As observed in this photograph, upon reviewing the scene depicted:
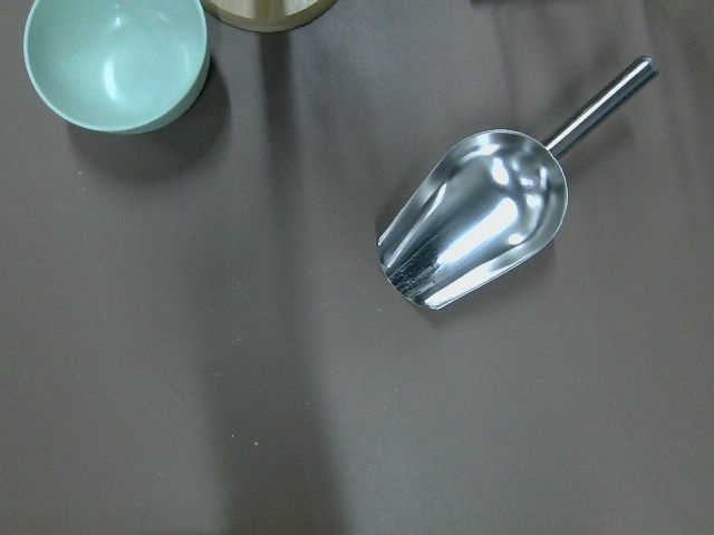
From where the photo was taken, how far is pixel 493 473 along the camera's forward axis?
1.306 feet

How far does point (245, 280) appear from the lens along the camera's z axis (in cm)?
41.3

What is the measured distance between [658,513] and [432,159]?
1.062 ft

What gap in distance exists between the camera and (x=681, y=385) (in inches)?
15.62

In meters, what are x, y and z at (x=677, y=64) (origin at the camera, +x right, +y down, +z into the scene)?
(0.256, -0.162, 0.411)

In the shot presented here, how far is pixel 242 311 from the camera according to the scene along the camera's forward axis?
1.350 ft

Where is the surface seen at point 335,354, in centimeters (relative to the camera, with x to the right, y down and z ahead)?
(-1.8, 7.1, 40.7)

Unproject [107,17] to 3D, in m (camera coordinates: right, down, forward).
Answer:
(-0.200, -0.198, 0.410)

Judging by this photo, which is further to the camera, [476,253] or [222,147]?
[222,147]

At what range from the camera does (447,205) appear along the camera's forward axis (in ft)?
1.281

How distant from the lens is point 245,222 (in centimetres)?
41.5

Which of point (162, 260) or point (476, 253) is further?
point (162, 260)

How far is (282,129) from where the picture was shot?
419 millimetres

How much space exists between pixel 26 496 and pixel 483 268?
1.320ft

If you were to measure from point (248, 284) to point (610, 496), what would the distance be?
32.5 centimetres

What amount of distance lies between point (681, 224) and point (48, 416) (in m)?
0.523

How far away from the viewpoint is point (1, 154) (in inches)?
16.73

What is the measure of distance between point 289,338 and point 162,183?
0.163 m

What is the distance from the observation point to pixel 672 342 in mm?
399

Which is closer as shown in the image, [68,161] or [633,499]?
[633,499]

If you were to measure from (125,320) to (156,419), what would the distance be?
0.272 ft
